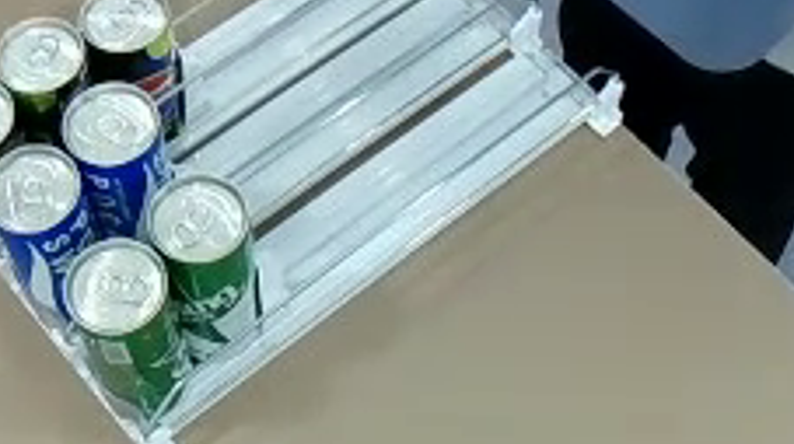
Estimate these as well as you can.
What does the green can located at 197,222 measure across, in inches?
Roughly 1.8 inches.
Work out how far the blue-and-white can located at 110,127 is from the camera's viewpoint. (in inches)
Roughly 25.2 inches.
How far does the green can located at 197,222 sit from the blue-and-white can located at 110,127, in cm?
Roughly 7.5 centimetres.
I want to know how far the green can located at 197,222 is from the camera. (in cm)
Roughly 62.3 centimetres.
